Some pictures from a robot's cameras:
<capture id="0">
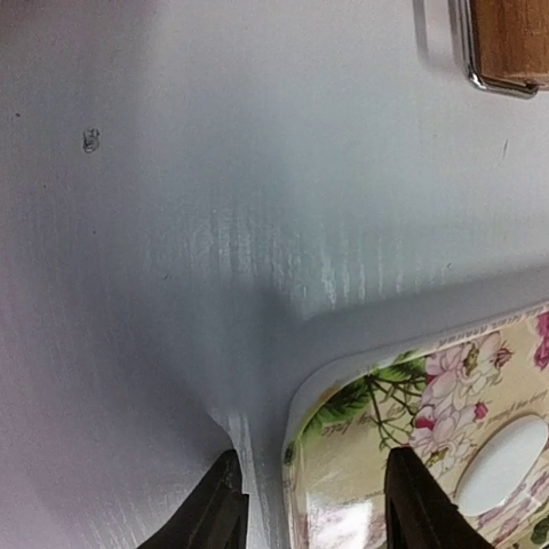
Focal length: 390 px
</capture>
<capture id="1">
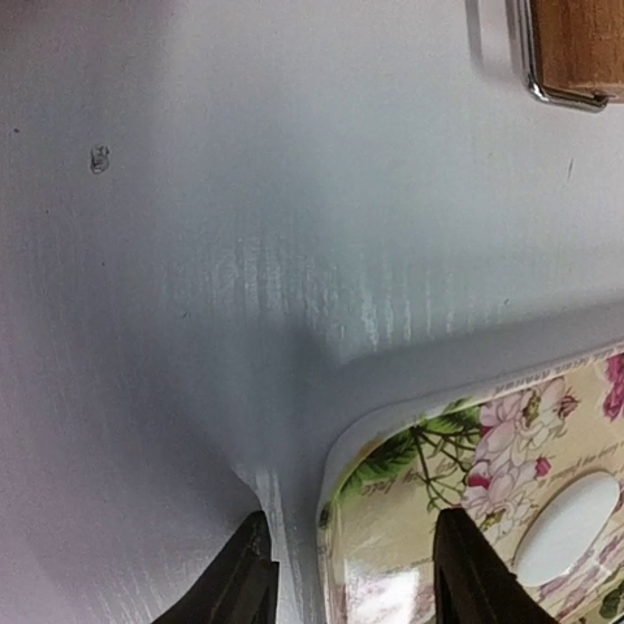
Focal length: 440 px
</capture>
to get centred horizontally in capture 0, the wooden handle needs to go left.
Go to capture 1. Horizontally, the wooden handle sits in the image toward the right.
